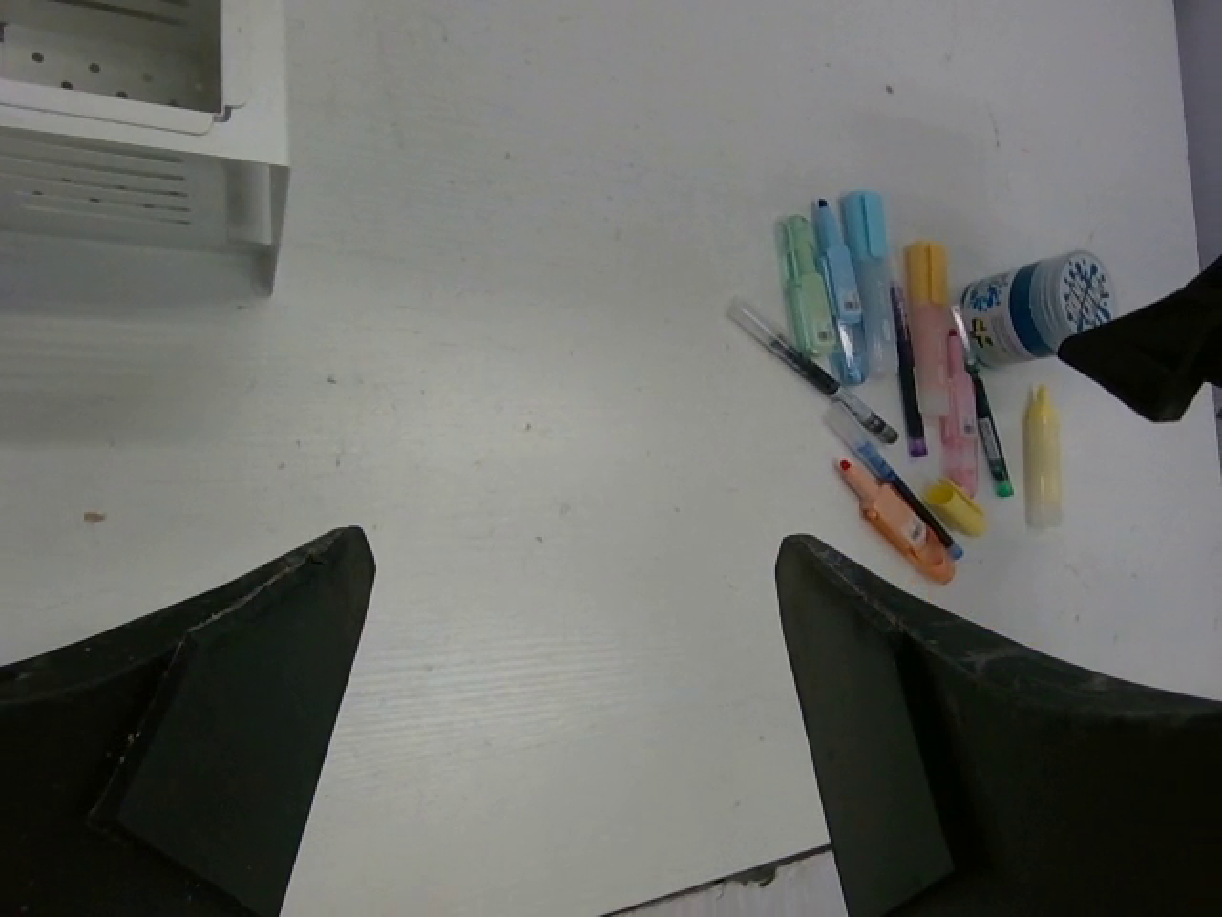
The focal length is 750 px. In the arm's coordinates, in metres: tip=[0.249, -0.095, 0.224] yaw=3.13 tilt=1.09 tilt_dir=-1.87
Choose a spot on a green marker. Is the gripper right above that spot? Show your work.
Green marker: at (808, 304)
Going straight down, the gripper lands at: (364, 558)
Offset right in the image ≈ 0.245 m
Offset up in the image ≈ 0.150 m
Image right, in the arm's axes = (cos(yaw), sin(yaw)) = (cos(3.13), sin(3.13)) = (-1.000, 0.012)
Image up, in the arm's axes = (-sin(yaw), cos(yaw)) = (-0.012, -1.000)
Move = offset right × image right + offset up × image up = 0.245 × (-1.000, 0.012) + 0.150 × (-0.012, -1.000) = (-0.247, -0.147) m
Goal = tip + move = (0.249, -0.095) + (-0.247, -0.147) = (0.002, -0.242) m
Distance to move = √((-0.247)² + (-0.147)²) = 0.287 m
Lined up (within 0.02 m)? 0.287 ≥ 0.02, so no
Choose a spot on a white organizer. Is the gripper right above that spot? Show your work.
White organizer: at (142, 106)
Going straight down, the gripper lands at: (364, 558)
Offset right in the image ≈ -0.086 m
Offset up in the image ≈ 0.116 m
Image right, in the arm's axes = (cos(yaw), sin(yaw)) = (cos(3.13), sin(3.13)) = (-1.000, 0.012)
Image up, in the arm's axes = (-sin(yaw), cos(yaw)) = (-0.012, -1.000)
Move = offset right × image right + offset up × image up = -0.086 × (-1.000, 0.012) + 0.116 × (-0.012, -1.000) = (0.085, -0.117) m
Goal = tip + move = (0.249, -0.095) + (0.085, -0.117) = (0.334, -0.212) m
Distance to move = √(0.085² + (-0.117)²) = 0.145 m
Lined up (within 0.02 m)? 0.145 ≥ 0.02, so no
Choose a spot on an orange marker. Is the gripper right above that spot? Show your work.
Orange marker: at (884, 507)
Going straight down, the gripper lands at: (364, 558)
Offset right in the image ≈ 0.307 m
Offset up in the image ≈ 0.033 m
Image right, in the arm's axes = (cos(yaw), sin(yaw)) = (cos(3.13), sin(3.13)) = (-1.000, 0.012)
Image up, in the arm's axes = (-sin(yaw), cos(yaw)) = (-0.012, -1.000)
Move = offset right × image right + offset up × image up = 0.307 × (-1.000, 0.012) + 0.033 × (-0.012, -1.000) = (-0.307, -0.029) m
Goal = tip + move = (0.249, -0.095) + (-0.307, -0.029) = (-0.058, -0.124) m
Distance to move = √((-0.307)² + (-0.029)²) = 0.308 m
Lined up (within 0.02 m)? 0.308 ≥ 0.02, so no
